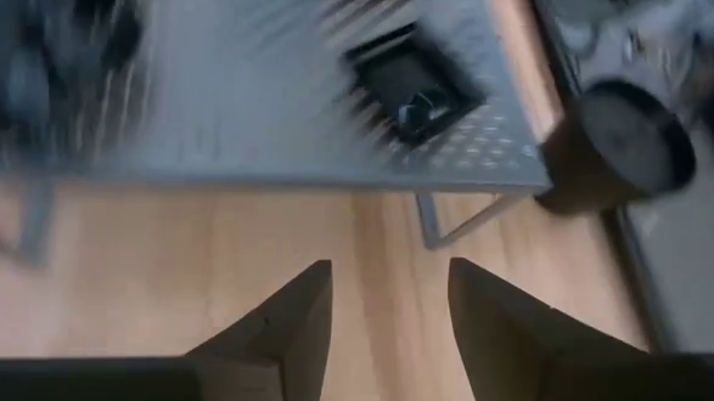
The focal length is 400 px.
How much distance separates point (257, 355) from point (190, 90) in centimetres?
15.9

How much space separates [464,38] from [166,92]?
0.18 m

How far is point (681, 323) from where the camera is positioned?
1.288ft

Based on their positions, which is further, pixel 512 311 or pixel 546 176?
pixel 546 176

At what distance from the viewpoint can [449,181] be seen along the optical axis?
20.4 centimetres

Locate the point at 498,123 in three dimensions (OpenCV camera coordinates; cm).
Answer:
(8.1, -4.5, 22.9)

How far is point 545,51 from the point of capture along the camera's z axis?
0.51 metres

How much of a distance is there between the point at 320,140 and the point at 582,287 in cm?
30.9

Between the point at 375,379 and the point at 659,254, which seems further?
the point at 659,254

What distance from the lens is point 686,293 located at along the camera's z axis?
414mm

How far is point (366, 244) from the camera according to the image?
0.33 metres

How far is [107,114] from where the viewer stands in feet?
0.55

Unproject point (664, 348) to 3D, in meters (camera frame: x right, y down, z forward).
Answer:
(0.282, 0.135, 0.355)

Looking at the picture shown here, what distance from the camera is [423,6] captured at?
251 millimetres

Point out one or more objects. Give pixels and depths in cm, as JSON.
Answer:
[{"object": "square plate", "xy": [411, 85], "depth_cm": 21.2}]

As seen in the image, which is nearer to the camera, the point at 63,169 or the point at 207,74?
the point at 63,169

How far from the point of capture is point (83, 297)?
25.5 cm

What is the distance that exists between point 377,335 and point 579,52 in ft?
1.55
